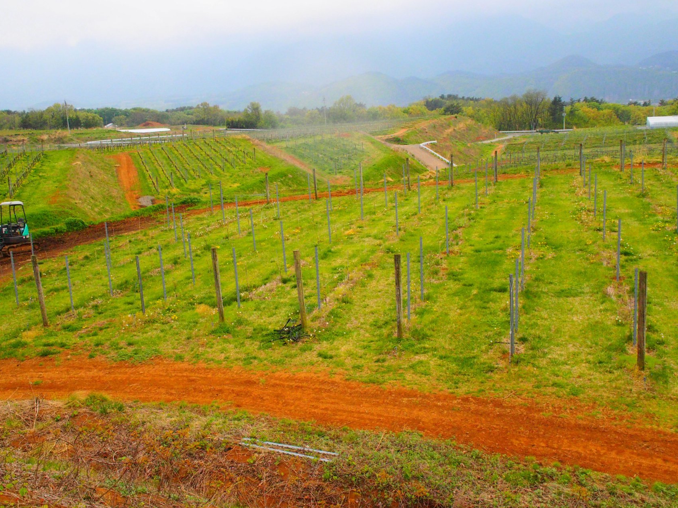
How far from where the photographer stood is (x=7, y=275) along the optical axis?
94.1ft

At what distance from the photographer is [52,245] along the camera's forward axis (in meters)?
35.3

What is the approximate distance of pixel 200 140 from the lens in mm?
70631

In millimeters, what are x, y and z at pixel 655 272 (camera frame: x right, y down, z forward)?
(10946, 628, 20062)

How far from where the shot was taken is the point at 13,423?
12342mm

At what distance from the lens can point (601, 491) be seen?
9.67m

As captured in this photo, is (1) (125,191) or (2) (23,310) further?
(1) (125,191)

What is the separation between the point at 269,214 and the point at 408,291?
2152 centimetres

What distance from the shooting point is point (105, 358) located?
1708 centimetres

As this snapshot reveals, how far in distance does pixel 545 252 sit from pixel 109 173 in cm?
4396

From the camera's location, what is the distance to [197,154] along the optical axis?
62.9 meters

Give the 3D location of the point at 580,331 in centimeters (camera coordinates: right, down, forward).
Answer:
(674, 217, 1614)

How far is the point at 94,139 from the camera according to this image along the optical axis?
253ft

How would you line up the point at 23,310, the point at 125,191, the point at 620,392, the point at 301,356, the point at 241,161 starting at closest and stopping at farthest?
the point at 620,392
the point at 301,356
the point at 23,310
the point at 125,191
the point at 241,161

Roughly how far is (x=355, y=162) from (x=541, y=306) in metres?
43.4

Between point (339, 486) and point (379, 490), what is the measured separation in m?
0.72

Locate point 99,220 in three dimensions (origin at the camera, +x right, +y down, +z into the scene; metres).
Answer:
(-17.79, -2.47, 41.72)

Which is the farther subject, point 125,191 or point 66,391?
point 125,191

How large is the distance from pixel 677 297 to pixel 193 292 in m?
16.7

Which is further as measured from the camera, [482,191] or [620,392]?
[482,191]

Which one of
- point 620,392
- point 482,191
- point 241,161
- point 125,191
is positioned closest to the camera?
point 620,392

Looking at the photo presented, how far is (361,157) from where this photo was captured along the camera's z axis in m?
62.2

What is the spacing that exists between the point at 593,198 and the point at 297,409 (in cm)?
2494
